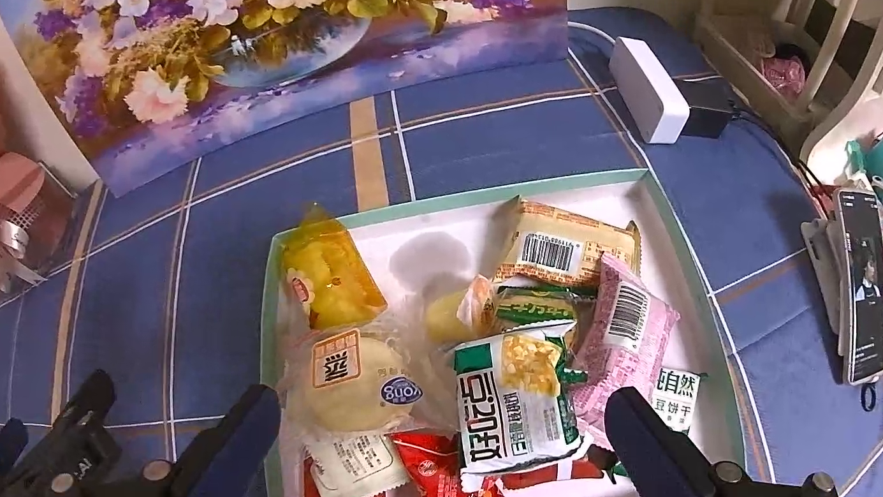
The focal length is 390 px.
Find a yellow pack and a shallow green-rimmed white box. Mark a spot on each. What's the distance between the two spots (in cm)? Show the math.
Yellow pack: pixel (331, 276), depth ~ 23.8 cm
Shallow green-rimmed white box: pixel (669, 212), depth ~ 24.4 cm
Offset in the image plane ~ 23.6 cm
Depth offset = 24.4 - 23.8 = 0.6 cm
Straight-line distance = sqrt(offset in the image plane**2 + depth offset**2) = sqrt(23.6**2 + 0.6**2) = 23.6 cm
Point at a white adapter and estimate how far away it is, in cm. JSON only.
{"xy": [649, 97], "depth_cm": 28.2}
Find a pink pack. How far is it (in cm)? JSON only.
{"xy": [624, 333], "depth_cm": 18.6}
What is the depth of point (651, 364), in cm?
18.1
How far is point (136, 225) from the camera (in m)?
0.36
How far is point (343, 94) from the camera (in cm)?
36.8
